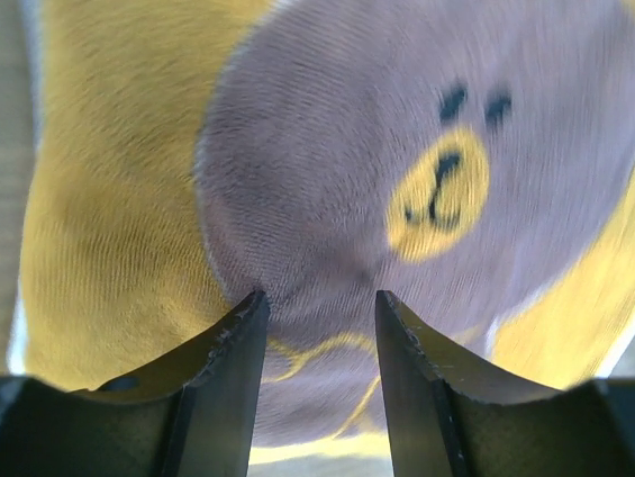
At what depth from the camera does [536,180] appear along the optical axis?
0.498 ft

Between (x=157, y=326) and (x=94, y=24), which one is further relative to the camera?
(x=157, y=326)

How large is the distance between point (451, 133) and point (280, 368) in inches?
3.97

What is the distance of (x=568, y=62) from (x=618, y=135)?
3.7 cm

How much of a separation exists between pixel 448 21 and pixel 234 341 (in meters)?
0.104

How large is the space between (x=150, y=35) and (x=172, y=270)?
0.067 metres

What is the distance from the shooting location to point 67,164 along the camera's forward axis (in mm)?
121

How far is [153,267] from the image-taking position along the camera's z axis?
138mm

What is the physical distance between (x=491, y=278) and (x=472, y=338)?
0.028 meters

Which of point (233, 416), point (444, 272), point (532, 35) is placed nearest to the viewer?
point (233, 416)

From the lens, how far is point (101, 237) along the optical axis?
131mm

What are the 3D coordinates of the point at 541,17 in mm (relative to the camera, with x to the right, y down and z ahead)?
(65, -64, 129)

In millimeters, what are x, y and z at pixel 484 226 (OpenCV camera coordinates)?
(59, -4, 155)

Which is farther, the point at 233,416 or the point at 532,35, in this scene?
the point at 532,35

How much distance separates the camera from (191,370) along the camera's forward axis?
8.1cm

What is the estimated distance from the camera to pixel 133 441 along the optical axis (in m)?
0.051

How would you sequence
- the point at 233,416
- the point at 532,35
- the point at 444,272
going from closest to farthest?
the point at 233,416
the point at 532,35
the point at 444,272

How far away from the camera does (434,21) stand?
12.3cm

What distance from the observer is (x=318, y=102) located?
0.128m

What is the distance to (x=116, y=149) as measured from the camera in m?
0.123

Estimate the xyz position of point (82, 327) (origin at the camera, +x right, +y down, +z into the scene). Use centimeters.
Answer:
(-7.6, 2.9, 14.2)

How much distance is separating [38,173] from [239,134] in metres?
0.056

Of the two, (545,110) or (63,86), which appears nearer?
(63,86)
